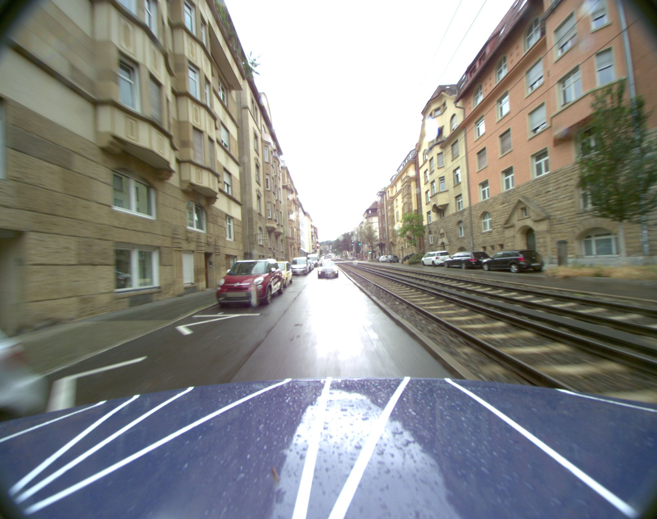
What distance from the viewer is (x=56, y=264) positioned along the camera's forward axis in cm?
578

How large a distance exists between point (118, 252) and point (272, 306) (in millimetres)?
5405

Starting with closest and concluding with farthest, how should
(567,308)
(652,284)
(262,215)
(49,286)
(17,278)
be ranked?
(17,278) < (49,286) < (567,308) < (652,284) < (262,215)

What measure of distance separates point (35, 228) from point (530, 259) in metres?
21.0

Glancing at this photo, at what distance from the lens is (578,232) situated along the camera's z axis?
14.9 metres

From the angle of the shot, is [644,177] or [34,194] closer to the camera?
[34,194]

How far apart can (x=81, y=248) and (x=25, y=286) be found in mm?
1492

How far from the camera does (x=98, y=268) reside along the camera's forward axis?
6833 mm

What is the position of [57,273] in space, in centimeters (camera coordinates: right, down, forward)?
(-689, 28, 583)

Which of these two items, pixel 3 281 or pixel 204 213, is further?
pixel 204 213

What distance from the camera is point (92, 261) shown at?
665cm

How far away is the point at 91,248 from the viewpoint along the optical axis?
6.66 meters

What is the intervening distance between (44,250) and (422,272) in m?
19.6

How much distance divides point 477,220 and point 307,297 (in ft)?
76.2

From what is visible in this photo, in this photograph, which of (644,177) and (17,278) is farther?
(644,177)

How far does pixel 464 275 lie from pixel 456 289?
24.0 ft

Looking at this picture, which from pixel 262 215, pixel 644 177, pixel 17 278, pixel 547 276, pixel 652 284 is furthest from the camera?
pixel 262 215

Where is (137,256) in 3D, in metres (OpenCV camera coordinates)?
(-7.37, -0.20, 8.83)

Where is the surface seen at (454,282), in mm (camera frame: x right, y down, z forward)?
(6870, 1110, 12715)

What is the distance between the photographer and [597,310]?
5.96m

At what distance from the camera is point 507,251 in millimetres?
20906

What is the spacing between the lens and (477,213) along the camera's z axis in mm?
24707

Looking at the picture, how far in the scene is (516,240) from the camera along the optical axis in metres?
19.7
